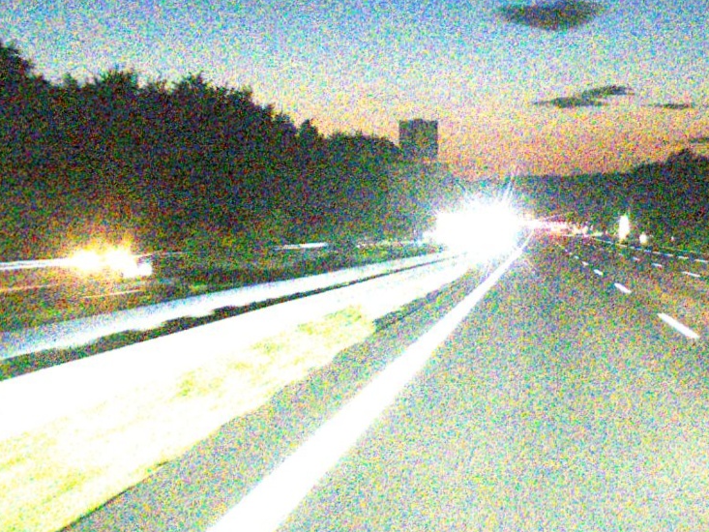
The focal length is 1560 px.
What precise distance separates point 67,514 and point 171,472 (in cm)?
181

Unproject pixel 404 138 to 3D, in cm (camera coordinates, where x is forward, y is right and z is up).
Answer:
(5714, 182, 442)

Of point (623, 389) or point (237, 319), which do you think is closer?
point (623, 389)

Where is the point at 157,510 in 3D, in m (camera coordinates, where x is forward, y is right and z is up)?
(8.91, -1.08, -1.29)

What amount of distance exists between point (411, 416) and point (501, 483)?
3.63 meters

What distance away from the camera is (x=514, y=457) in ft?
35.5

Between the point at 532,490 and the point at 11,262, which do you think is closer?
the point at 532,490

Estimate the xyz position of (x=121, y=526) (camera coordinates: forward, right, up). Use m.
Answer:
(8.43, -1.20, -1.30)

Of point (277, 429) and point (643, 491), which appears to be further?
point (277, 429)

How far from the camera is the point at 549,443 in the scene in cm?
1144

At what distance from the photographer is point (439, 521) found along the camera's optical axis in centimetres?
846

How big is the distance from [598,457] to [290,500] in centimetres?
265

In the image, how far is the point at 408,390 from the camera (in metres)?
15.2

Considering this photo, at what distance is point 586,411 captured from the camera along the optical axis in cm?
1353

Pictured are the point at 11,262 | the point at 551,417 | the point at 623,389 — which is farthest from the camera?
the point at 11,262

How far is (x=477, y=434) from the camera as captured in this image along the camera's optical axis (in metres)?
11.9

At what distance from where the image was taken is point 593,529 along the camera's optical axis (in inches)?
322

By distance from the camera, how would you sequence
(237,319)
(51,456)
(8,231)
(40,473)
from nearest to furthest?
(40,473) → (51,456) → (237,319) → (8,231)

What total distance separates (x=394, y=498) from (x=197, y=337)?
444 centimetres

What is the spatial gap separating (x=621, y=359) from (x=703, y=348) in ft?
7.88

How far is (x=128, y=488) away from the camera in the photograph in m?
9.71

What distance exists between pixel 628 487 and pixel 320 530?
217cm

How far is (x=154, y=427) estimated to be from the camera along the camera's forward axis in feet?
35.9
